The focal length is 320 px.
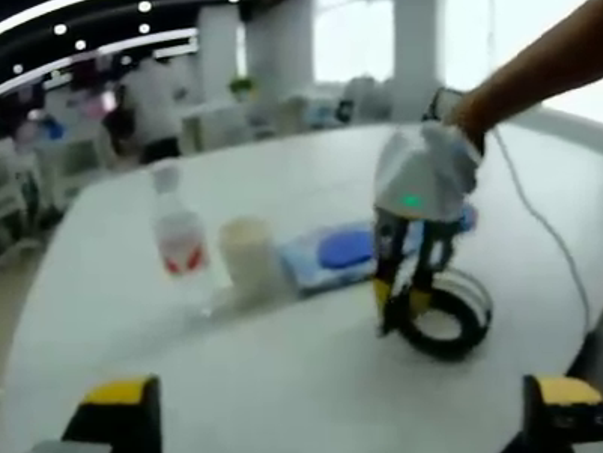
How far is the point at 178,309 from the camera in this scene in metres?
0.369

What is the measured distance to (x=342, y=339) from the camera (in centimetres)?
31.0

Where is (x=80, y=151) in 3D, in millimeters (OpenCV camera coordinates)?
(-1653, -574, 1910)

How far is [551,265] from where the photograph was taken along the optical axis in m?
0.378

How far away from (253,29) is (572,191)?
656.1cm

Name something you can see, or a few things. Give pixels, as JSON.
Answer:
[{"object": "water bottle", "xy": [176, 237]}]

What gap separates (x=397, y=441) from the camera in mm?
200

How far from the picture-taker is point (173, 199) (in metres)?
0.305

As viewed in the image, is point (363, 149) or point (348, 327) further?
point (363, 149)

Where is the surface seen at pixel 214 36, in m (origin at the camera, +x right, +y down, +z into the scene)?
(-1.626, -3.356, 4.821)

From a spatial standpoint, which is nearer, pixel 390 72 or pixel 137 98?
pixel 137 98

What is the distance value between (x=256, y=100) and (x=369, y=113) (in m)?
1.298

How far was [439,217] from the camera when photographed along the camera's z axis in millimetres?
236

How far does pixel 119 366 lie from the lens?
28.4 cm

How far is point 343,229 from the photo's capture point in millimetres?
499

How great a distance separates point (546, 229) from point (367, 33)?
3.690 metres

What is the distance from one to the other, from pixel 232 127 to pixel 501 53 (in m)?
2.620

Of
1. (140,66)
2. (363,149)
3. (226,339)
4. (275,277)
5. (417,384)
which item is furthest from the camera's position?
(140,66)
